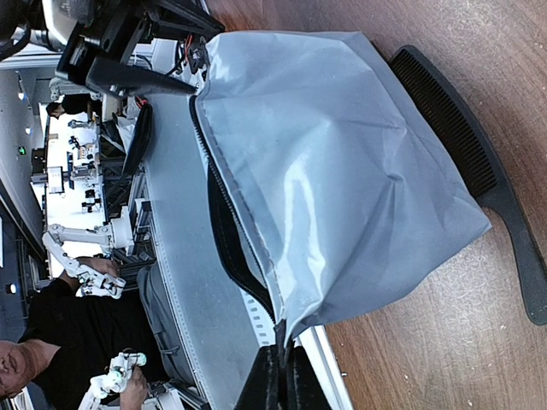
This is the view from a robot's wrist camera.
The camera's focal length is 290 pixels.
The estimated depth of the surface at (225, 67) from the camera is one hundred twenty-nine millimetres.
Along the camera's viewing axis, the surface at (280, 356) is seventy-eight millimetres out.
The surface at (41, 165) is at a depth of two thousand eight hundred seventeen millimetres.
